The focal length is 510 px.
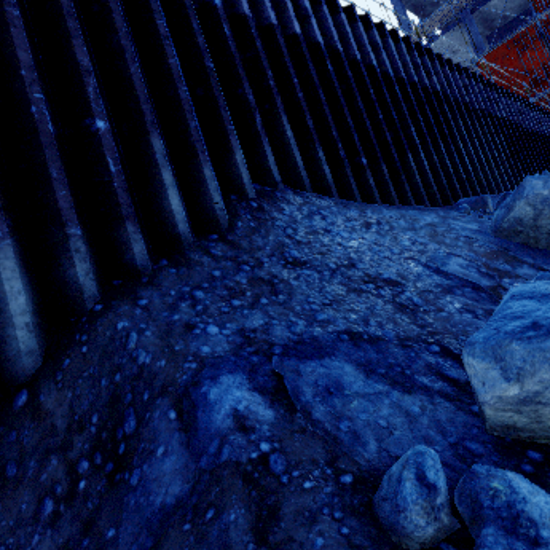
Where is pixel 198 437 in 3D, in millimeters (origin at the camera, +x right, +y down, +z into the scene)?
(-413, 927, 3026)

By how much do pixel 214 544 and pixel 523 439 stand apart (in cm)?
168

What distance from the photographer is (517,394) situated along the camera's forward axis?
2.12 m

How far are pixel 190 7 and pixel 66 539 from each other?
5.58 m

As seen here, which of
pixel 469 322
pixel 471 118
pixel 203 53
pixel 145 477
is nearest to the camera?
pixel 145 477

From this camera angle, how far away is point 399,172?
8226mm

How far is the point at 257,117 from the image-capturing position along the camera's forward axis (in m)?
6.29

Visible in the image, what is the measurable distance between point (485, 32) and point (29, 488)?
38.8 metres

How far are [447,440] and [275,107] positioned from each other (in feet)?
16.6

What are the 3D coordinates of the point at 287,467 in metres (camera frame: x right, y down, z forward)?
(0.08, 1.00, 2.69)

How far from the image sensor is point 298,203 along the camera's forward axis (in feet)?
19.3

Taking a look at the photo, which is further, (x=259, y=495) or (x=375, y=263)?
(x=375, y=263)

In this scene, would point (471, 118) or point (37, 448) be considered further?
point (471, 118)

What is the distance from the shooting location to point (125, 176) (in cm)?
485

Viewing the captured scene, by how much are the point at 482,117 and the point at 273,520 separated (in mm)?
12431

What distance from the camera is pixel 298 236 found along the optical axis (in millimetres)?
5178

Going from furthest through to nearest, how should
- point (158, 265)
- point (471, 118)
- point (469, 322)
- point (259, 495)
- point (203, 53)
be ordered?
point (471, 118) → point (203, 53) → point (158, 265) → point (469, 322) → point (259, 495)

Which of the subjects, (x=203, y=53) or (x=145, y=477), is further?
(x=203, y=53)

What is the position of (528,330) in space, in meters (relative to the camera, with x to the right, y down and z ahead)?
(1.19, 0.26, 2.23)

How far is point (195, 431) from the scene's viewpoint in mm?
3065

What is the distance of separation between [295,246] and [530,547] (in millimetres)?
3472

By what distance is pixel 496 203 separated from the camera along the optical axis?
27.6 feet

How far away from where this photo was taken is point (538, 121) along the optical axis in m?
15.9
